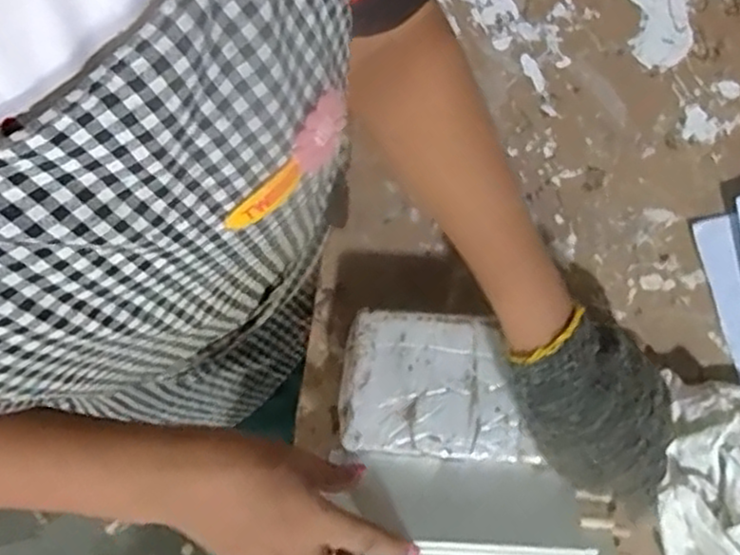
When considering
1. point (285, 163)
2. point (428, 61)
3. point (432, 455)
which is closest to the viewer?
point (285, 163)

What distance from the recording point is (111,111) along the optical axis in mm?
219

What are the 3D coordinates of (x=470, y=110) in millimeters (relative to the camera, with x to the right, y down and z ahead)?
(64, -106, 422)

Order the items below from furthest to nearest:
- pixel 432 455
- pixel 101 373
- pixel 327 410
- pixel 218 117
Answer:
pixel 327 410, pixel 432 455, pixel 101 373, pixel 218 117

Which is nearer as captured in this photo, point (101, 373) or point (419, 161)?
point (101, 373)

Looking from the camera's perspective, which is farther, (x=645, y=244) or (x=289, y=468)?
(x=645, y=244)

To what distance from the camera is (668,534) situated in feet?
1.770

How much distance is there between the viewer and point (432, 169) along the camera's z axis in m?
0.436

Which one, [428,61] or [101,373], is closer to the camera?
[101,373]

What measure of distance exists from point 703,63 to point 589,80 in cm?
10.3

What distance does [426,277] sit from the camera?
1.883 ft

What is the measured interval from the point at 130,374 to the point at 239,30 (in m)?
0.228

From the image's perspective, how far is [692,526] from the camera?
530 mm

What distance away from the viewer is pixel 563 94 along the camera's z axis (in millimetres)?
584

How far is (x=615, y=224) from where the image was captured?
57.3 centimetres

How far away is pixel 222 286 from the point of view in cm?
36.7

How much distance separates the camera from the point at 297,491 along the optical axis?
43.8 cm

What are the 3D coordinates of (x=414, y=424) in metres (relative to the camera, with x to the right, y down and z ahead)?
(0.033, 0.100, 0.502)

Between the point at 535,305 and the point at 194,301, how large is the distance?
0.205 m

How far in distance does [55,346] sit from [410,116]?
9.59 inches

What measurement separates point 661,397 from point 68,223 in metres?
0.388

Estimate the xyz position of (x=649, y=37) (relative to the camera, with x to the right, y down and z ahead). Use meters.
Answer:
(0.250, -0.214, 0.585)

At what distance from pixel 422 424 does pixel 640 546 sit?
0.197 meters
